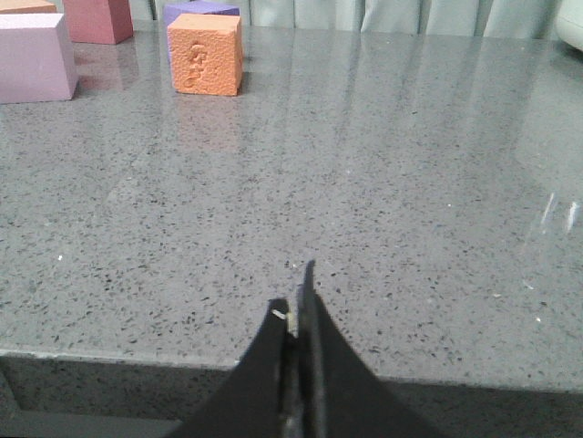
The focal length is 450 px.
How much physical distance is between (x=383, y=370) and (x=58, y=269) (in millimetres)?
156

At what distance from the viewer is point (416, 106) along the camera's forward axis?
16.78 inches

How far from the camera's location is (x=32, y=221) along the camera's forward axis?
248mm

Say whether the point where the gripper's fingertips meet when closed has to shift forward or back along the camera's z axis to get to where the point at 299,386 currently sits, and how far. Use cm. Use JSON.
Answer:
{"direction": "back", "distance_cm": 1.8}

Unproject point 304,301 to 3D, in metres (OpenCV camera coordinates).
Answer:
(0.004, 0.023, 0.109)

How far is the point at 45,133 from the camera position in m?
0.343

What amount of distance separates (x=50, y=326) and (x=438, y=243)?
191mm

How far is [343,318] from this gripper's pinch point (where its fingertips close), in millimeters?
84

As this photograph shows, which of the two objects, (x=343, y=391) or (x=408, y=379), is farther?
(x=408, y=379)

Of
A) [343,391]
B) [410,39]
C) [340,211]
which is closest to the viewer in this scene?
[343,391]

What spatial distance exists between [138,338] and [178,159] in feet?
0.526

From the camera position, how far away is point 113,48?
55.2 cm

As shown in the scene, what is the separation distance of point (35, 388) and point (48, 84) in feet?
0.969

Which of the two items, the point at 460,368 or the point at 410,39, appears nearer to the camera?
the point at 460,368

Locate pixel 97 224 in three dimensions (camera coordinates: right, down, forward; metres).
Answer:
(-0.105, 0.009, 0.248)

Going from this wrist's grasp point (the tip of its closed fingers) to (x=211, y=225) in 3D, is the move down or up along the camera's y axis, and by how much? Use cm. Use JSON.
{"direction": "up", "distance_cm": 2.2}

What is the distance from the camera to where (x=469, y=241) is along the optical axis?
0.248 metres

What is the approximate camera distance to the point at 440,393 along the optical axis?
173mm

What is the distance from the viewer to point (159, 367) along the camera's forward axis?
0.174m

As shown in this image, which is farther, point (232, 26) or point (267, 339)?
point (232, 26)

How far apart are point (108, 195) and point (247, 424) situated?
0.236 m

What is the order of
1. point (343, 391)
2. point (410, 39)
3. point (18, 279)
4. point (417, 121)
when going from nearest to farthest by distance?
point (343, 391) < point (18, 279) < point (417, 121) < point (410, 39)

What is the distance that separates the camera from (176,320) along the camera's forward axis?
0.192m

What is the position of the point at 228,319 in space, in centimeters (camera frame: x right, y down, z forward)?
(-2.6, 4.8, 19.3)

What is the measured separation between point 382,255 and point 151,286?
0.116 meters

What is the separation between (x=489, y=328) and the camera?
195 mm

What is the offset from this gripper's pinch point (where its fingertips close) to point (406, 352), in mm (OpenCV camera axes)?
(45, 26, 66)
